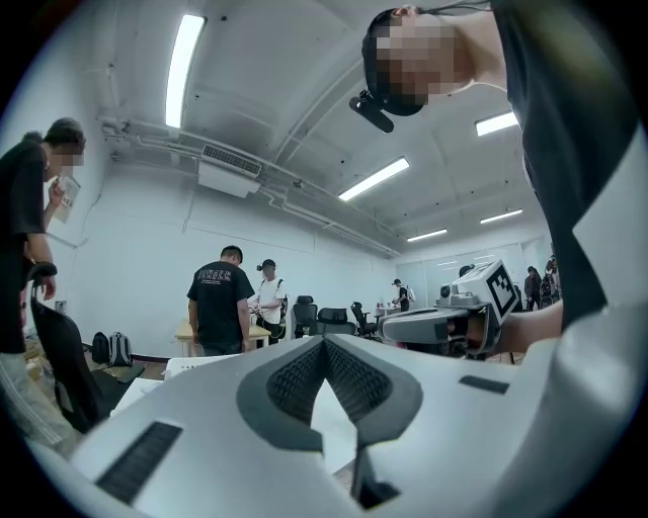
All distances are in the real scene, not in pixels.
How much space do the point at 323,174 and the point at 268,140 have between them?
1422 mm

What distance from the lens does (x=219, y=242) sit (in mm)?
2439

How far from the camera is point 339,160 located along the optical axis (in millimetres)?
2772

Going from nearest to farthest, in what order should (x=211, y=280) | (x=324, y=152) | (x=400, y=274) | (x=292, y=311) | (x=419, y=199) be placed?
(x=211, y=280)
(x=324, y=152)
(x=292, y=311)
(x=419, y=199)
(x=400, y=274)

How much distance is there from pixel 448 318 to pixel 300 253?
350.4cm

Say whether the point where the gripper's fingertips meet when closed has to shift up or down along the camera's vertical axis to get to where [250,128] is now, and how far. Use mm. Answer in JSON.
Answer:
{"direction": "up", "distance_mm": 2095}

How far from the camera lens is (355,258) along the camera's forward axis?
4.844 m

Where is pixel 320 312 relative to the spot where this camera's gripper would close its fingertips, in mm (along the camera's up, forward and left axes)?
(-585, 1668, 61)

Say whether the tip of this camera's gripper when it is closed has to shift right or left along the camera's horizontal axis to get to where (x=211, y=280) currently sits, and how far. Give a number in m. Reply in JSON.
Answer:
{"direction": "left", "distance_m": 0.891}

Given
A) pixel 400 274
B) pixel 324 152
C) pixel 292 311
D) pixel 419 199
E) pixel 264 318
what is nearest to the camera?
pixel 264 318

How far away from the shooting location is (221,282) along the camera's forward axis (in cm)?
103.1

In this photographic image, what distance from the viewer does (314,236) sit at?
3.936 m

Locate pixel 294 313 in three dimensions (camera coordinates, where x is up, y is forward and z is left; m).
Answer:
(-1.153, 3.120, 0.657)

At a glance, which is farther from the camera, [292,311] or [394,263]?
[394,263]

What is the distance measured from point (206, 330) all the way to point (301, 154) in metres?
3.100

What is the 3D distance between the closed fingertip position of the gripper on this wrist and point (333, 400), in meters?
0.501

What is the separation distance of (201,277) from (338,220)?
11.848 feet

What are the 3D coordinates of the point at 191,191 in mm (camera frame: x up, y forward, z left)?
(1242, 2130, 2433)

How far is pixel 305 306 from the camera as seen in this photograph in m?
3.210

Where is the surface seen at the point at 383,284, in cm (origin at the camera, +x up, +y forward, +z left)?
(-100.1, 570.8, -228.4)

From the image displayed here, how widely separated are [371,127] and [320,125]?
0.851 m

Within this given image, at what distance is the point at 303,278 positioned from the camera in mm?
3492

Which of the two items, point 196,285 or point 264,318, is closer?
point 196,285

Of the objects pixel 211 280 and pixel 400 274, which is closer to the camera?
pixel 211 280

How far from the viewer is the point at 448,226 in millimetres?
4856

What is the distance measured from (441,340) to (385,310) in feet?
18.093

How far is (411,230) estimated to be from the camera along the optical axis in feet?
18.326
